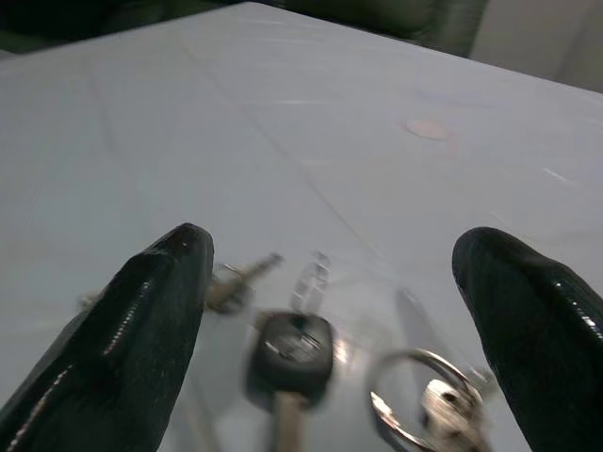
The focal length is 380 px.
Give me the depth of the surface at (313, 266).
~196 millimeters.
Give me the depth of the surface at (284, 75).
~436 millimeters.
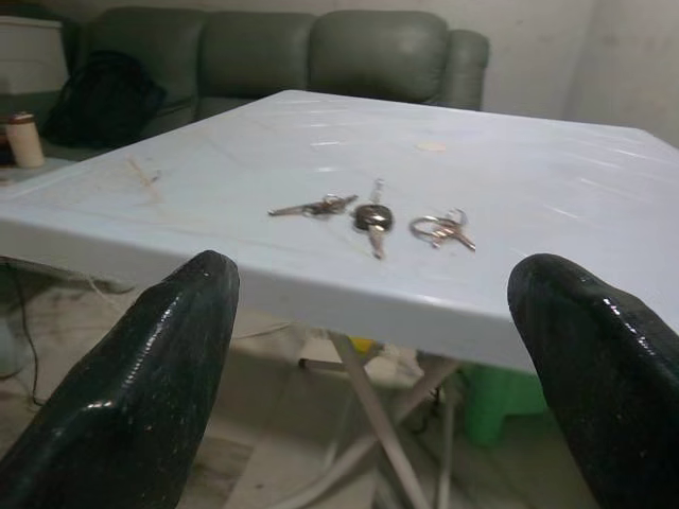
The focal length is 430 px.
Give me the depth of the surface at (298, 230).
~353 millimeters.
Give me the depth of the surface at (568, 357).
~79 millimeters.
